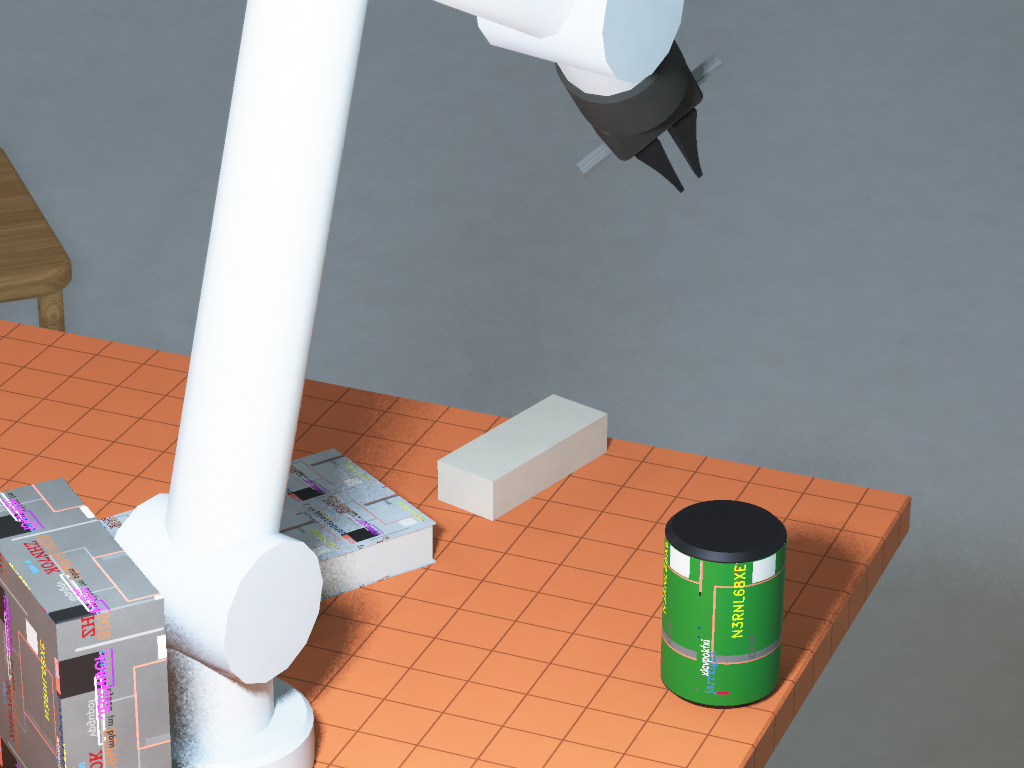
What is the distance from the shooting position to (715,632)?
196.6 centimetres

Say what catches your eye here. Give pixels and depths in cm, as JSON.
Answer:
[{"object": "can", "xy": [723, 603], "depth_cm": 195.6}]

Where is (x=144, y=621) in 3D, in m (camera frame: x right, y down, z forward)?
(-0.191, 0.123, 1.687)

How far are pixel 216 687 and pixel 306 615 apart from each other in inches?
2.60

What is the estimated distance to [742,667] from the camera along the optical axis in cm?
197.8

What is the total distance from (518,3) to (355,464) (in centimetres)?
44.6

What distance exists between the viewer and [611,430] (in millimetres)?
4248

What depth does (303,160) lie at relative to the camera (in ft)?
5.877

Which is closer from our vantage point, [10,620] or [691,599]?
[10,620]

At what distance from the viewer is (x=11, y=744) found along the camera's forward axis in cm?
178.7

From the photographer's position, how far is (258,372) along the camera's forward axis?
181.8 centimetres

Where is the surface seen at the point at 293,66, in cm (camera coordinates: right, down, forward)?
(-11.9, -17.3, 177.7)

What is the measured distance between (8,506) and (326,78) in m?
0.291

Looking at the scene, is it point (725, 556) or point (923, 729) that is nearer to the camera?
point (725, 556)

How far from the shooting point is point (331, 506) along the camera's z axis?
2158 mm

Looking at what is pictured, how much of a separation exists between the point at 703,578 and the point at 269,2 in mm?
444

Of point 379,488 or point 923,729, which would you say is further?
point 923,729

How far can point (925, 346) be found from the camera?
4479 mm
